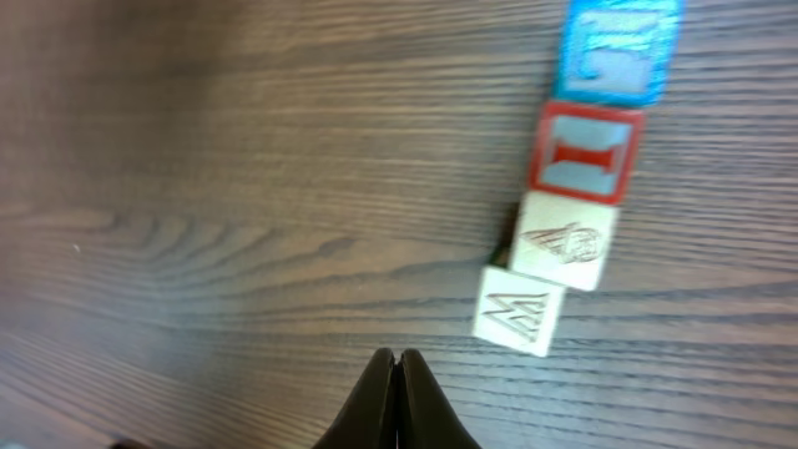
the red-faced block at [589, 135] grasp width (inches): 1.2
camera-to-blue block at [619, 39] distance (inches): 4.6
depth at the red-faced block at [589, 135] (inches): 5.0
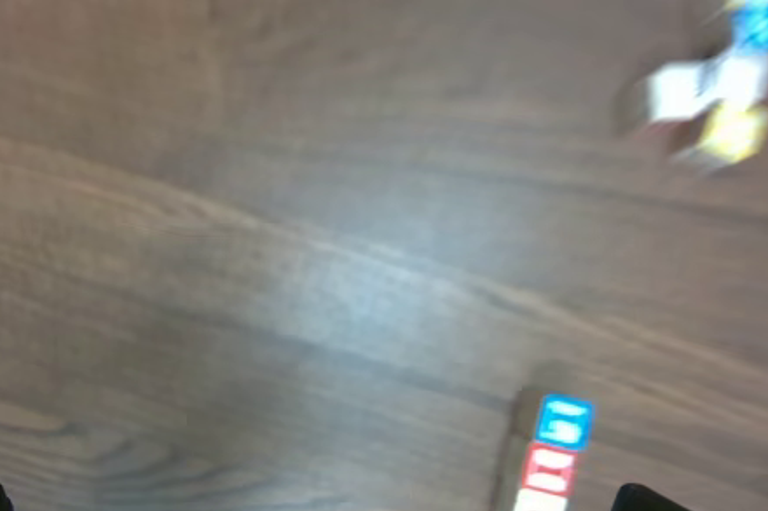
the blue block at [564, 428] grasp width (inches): 1.3
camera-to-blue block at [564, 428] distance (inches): 13.7
